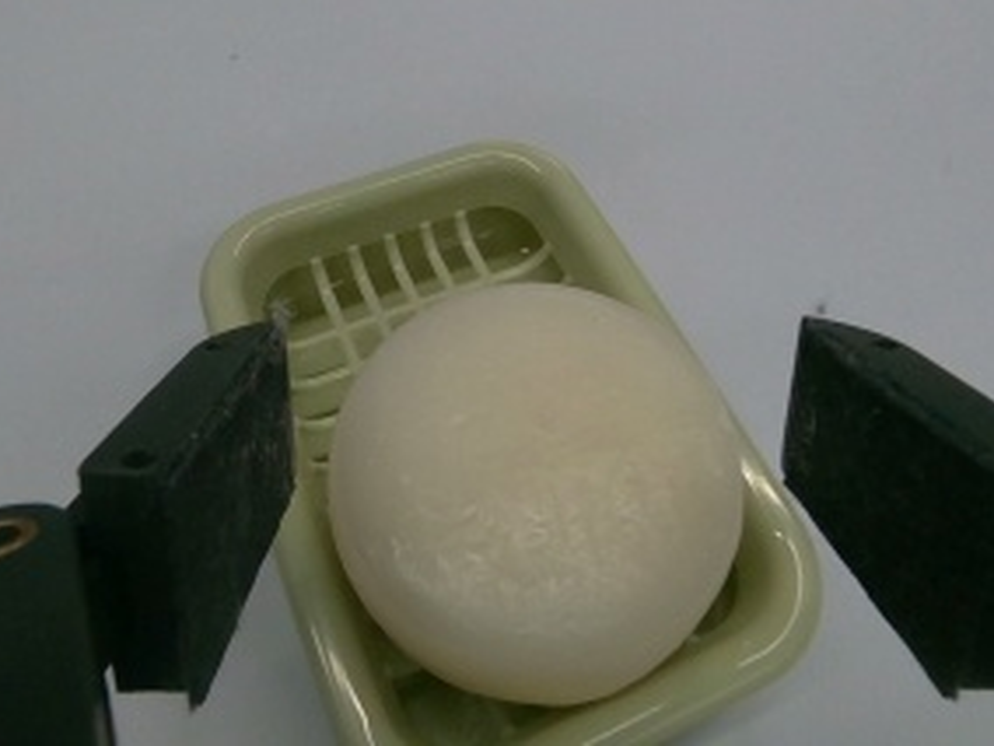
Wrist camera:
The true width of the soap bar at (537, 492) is 6.0cm.
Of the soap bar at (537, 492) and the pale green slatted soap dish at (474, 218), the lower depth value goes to the soap bar.
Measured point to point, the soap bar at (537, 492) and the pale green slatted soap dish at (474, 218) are 8.3cm apart.
